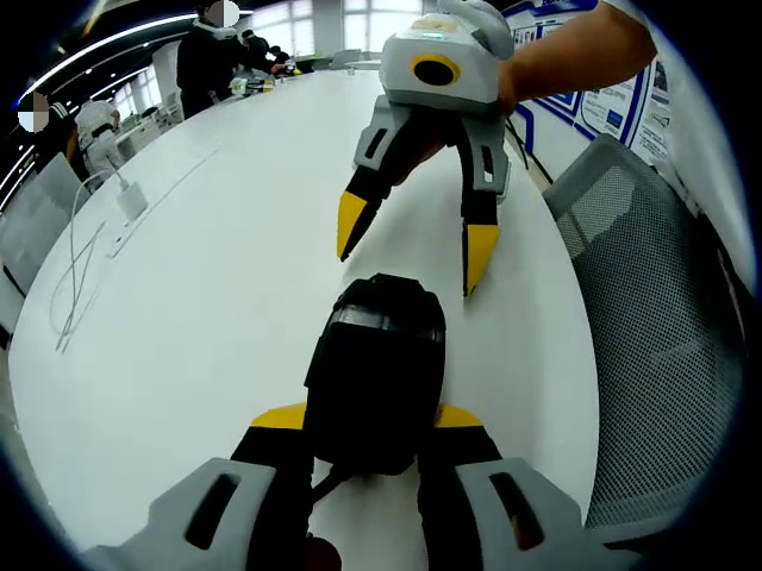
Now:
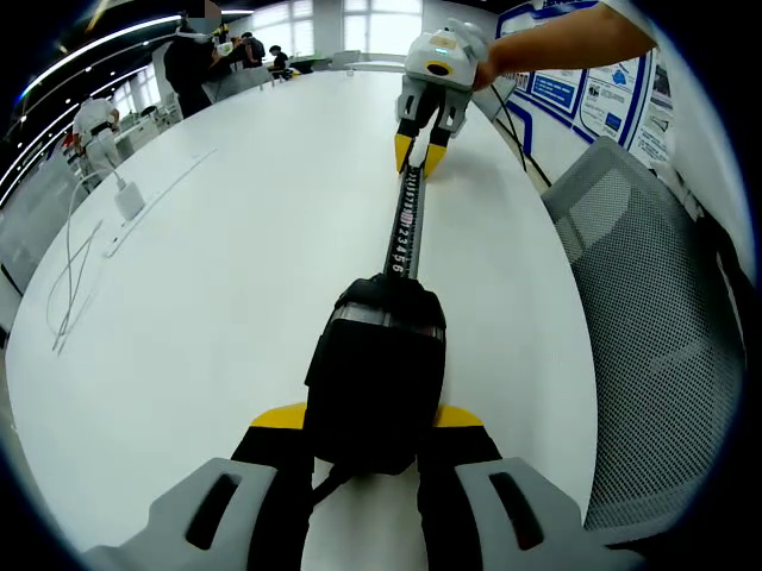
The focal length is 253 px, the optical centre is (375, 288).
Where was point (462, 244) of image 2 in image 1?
hidden
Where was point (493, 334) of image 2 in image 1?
[494, 333]
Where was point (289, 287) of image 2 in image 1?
[290, 287]
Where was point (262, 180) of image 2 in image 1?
[263, 180]
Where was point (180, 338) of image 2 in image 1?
[182, 338]
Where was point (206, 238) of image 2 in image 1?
[207, 239]
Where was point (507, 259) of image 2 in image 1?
[509, 258]
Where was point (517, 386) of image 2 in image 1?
[518, 385]
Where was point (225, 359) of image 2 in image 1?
[226, 359]
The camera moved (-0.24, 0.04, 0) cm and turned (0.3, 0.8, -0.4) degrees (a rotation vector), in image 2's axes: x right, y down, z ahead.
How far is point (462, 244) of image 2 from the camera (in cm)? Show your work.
In image 1: hidden, so can't triangulate
Depth by eye ≈ 22.5 cm
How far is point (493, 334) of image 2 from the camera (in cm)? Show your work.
In image 1: (494, 333)
Lens distortion: too large to triangulate
Depth by eye ≈ 17.1 cm
